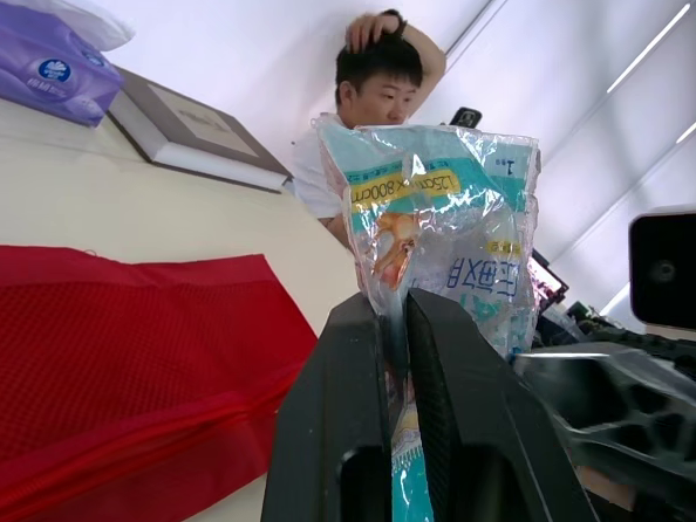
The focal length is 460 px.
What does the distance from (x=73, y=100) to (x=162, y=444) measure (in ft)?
1.20

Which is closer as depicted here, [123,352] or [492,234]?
[492,234]

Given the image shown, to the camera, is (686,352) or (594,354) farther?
(686,352)

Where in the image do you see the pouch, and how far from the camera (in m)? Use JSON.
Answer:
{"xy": [114, 331], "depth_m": 0.260}

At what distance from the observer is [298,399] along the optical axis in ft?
0.22

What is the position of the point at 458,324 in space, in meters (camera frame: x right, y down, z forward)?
(0.019, 0.011, 0.080)

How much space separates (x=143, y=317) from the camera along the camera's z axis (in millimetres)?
285

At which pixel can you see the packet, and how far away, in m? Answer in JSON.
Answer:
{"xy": [441, 238], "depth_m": 0.104}

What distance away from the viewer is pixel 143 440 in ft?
0.72

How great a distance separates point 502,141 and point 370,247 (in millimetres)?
43

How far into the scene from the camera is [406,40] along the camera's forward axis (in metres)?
0.94

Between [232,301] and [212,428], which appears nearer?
[212,428]

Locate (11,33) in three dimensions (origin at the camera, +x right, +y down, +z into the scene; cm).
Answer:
(-27.6, -18.7, 37.2)

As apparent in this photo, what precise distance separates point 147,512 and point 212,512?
3.8cm

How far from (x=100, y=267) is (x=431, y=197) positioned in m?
0.26

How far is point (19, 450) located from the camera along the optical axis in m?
0.18

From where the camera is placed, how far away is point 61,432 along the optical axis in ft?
0.64

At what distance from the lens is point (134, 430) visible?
0.722ft

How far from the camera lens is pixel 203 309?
335 millimetres
